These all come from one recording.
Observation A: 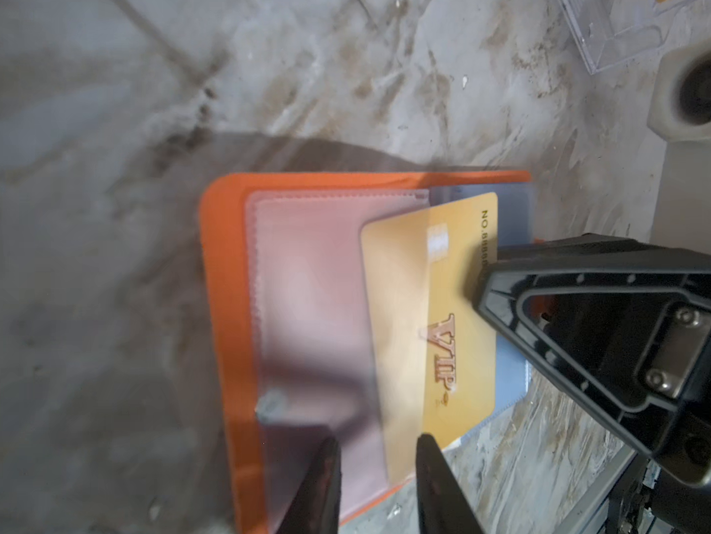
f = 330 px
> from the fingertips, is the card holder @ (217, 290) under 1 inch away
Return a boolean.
false
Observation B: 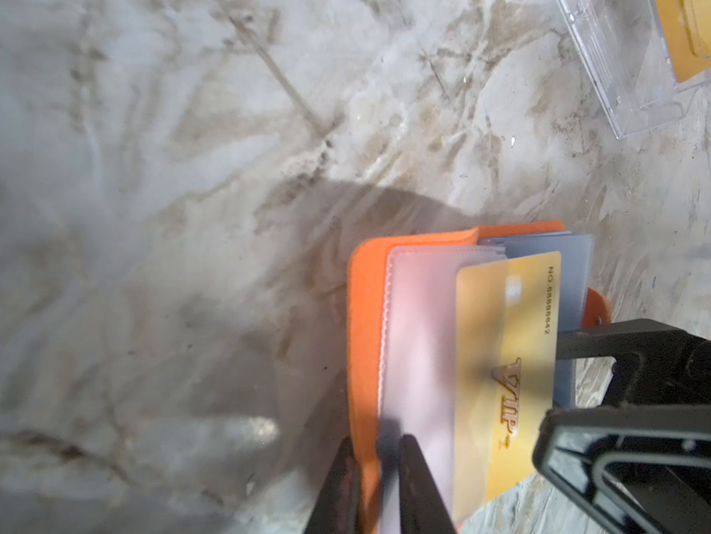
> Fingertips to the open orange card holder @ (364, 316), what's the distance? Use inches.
1.6
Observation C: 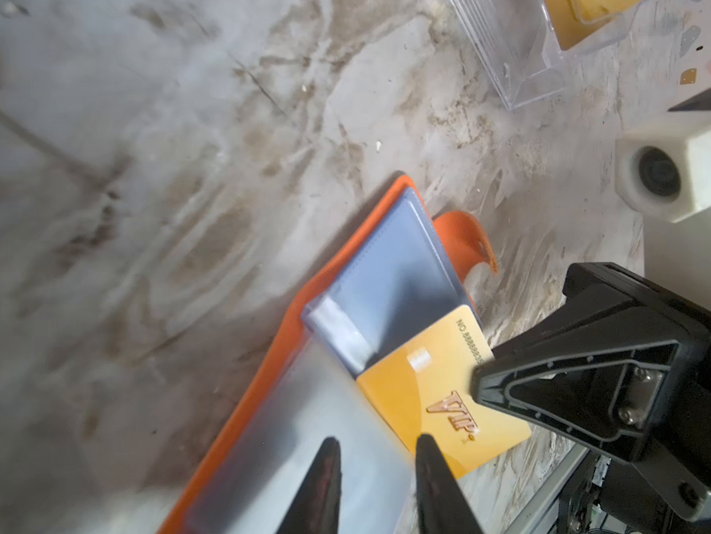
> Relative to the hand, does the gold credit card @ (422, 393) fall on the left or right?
right
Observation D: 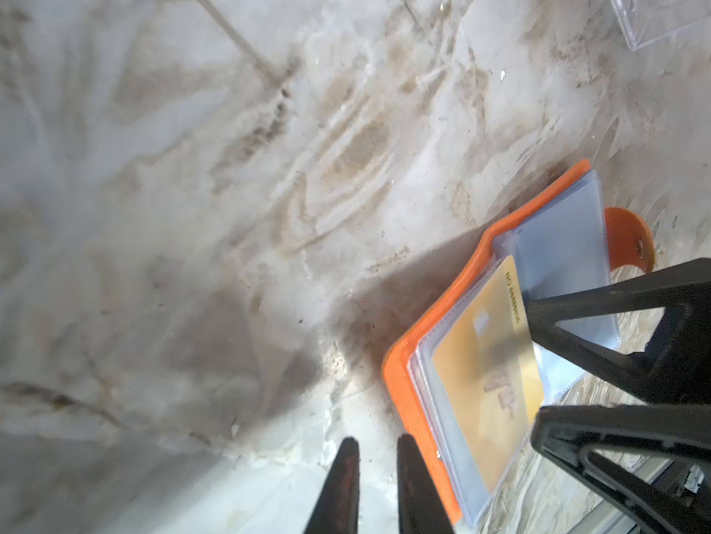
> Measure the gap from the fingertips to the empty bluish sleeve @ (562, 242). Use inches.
5.1
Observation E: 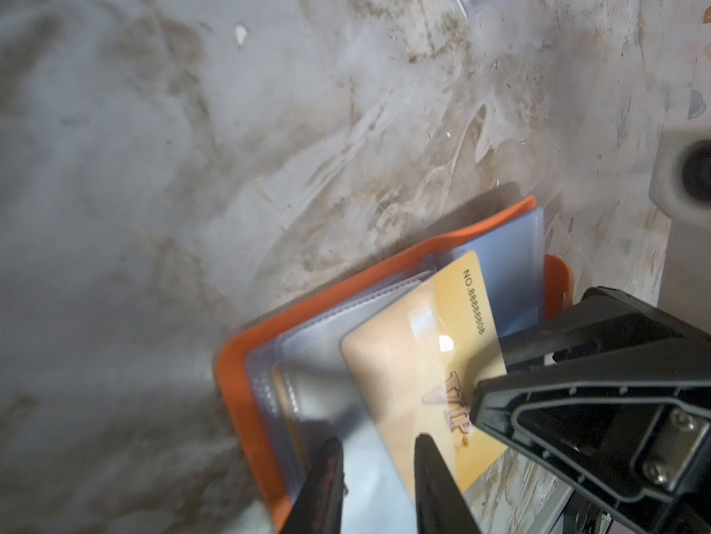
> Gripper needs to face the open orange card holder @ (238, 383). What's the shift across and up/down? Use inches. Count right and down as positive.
(-1.3, -1.0)
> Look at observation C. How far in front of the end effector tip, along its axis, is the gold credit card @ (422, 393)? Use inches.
1.8
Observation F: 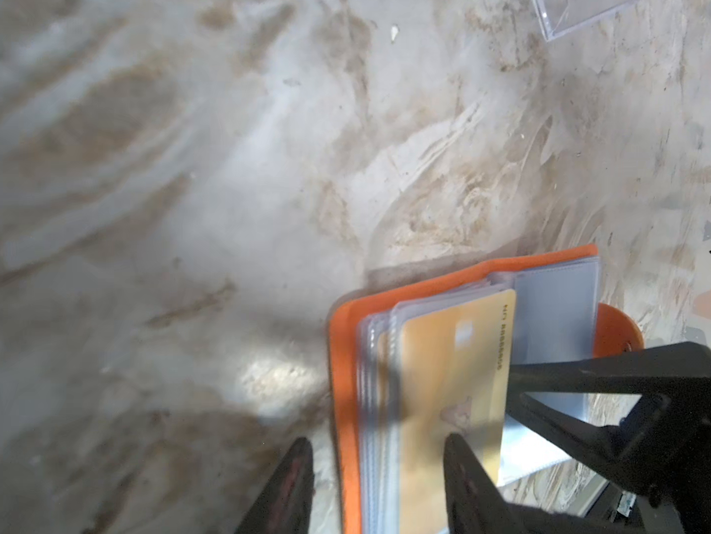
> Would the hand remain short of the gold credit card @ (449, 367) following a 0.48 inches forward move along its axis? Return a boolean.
true
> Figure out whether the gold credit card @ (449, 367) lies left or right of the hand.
right
